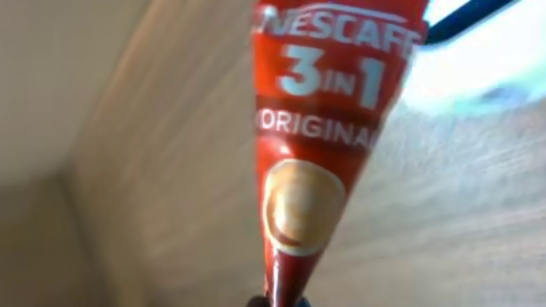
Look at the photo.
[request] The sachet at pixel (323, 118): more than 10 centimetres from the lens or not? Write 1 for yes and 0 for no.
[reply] 0
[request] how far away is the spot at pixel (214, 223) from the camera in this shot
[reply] 37.5 centimetres
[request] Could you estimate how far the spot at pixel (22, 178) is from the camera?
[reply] 72.5 centimetres
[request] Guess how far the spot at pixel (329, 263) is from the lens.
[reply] 27.2 centimetres
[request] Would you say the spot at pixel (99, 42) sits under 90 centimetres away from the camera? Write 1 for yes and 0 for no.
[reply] 1
